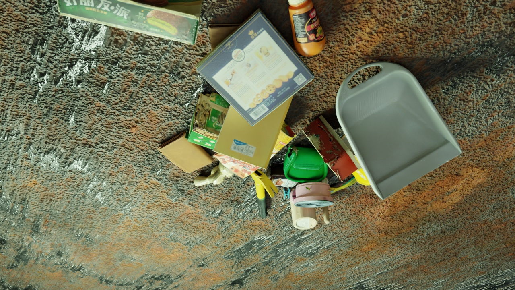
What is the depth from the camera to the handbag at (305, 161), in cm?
106.6
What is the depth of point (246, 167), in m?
0.954
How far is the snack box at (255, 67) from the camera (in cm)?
78.9
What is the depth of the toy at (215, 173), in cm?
111.5
